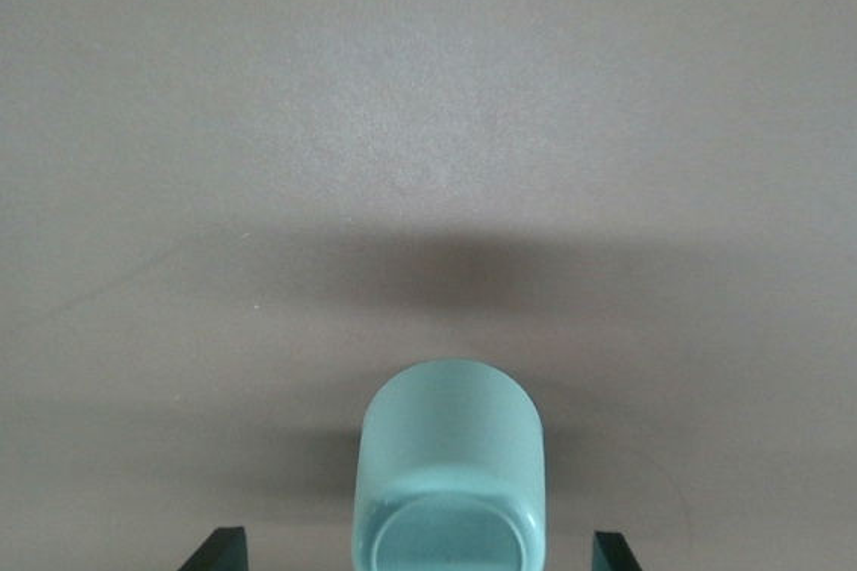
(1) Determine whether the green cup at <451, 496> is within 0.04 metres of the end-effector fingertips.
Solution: Yep.
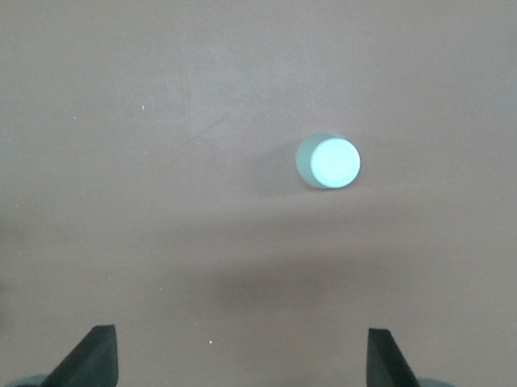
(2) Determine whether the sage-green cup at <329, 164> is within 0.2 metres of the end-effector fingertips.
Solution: Nope.
